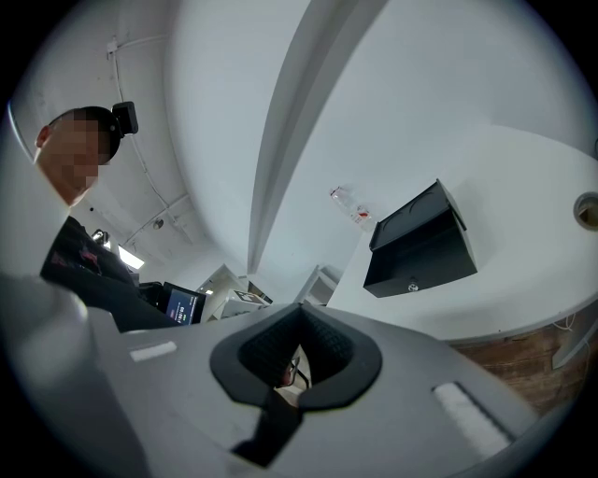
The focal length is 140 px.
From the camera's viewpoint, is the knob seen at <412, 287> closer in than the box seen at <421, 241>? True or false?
True
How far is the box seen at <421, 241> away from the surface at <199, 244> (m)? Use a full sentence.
Measured in 3D, the distance from the box seen at <421, 241> to the surface at <199, 244> is 3.804 m.
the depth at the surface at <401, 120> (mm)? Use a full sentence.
Along the camera's viewing axis, the surface at <401, 120> is 373 mm out.
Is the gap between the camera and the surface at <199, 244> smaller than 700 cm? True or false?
True
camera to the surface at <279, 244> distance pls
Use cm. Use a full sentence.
The distance between the lens and the surface at <279, 244> is 145.7 cm.
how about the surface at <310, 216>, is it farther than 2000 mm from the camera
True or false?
False
